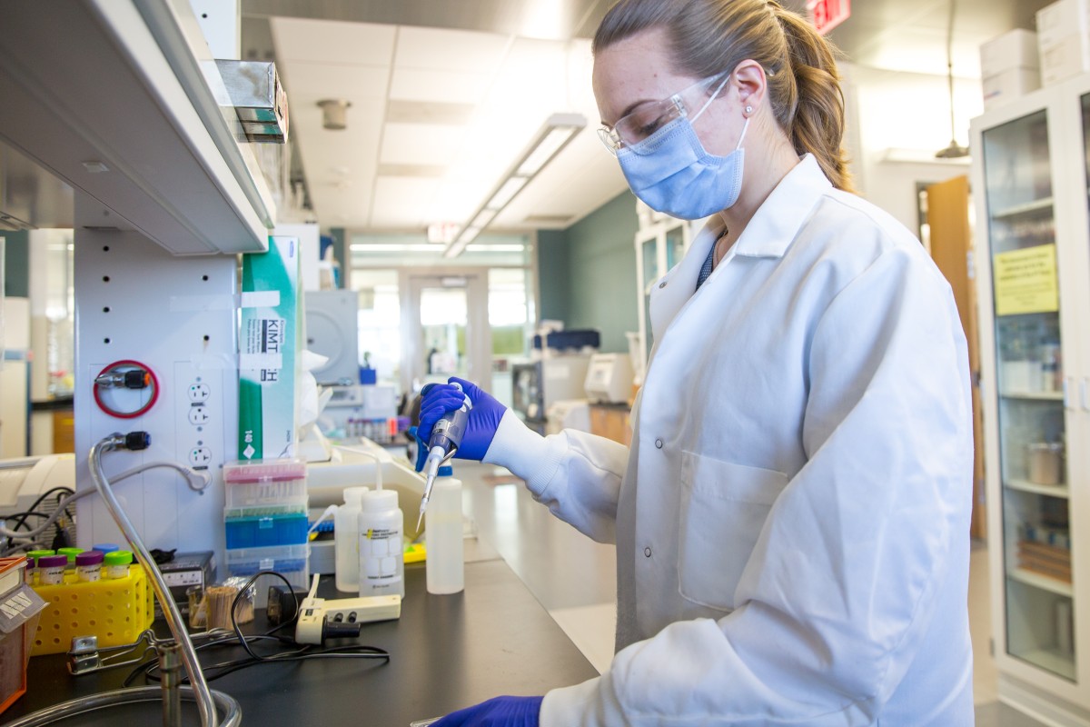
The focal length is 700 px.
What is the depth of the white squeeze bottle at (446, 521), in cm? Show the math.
Edges: (443, 466), (445, 594)
Real size ≈ 23.5 cm
Apparent size = √((445 − 443)² + (594 − 466)²) = 128 px
Depth = focal length × real size ÷ apparent size = 700 × 23.5 ÷ 128 = 128.5 cm
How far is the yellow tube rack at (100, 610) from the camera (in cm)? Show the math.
Edges: (39, 619), (155, 600)
Real size ≈ 16.9 cm
Apparent size = √((155 − 39)² + (619 − 600)²) = 118 px
Depth = focal length × real size ÷ apparent size = 700 × 16.9 ÷ 118 = 100.3 cm
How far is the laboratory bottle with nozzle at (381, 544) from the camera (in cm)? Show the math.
Edges: (380, 489), (381, 595)
Real size ≈ 18.6 cm
Apparent size = √((381 − 380)² + (595 − 489)²) = 106 px
Depth = focal length × real size ÷ apparent size = 700 × 18.6 ÷ 106 = 122.8 cm
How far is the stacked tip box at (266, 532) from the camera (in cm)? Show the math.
Edges: (295, 457), (298, 590)
Real size ≈ 23.8 cm
Apparent size = √((298 − 295)² + (590 − 457)²) = 133 px
Depth = focal length × real size ÷ apparent size = 700 × 23.8 ÷ 133 = 125.3 cm
